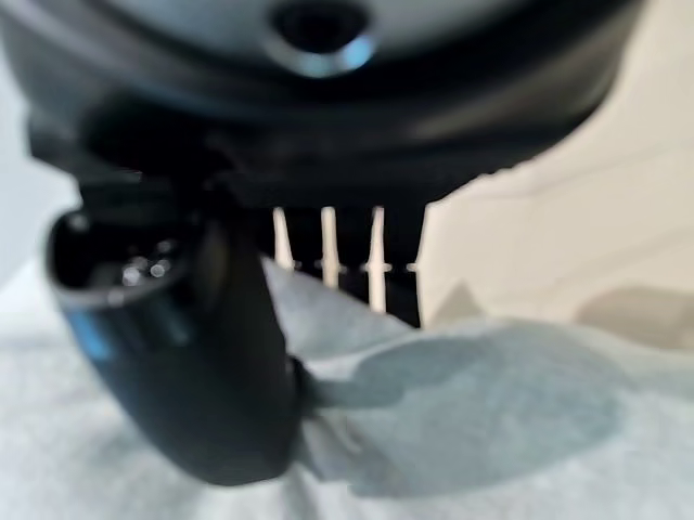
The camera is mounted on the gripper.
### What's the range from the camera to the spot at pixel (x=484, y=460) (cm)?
10.2 centimetres.

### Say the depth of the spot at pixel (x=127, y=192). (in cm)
6.7 centimetres.

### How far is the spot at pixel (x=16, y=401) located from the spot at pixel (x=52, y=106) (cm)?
13.2 centimetres.

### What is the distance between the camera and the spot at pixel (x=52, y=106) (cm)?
5.3 centimetres.

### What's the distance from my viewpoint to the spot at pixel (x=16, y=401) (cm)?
12.5 centimetres.

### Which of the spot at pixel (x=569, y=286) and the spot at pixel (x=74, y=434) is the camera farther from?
The spot at pixel (x=569, y=286).

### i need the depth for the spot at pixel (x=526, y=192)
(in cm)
31.2 centimetres.

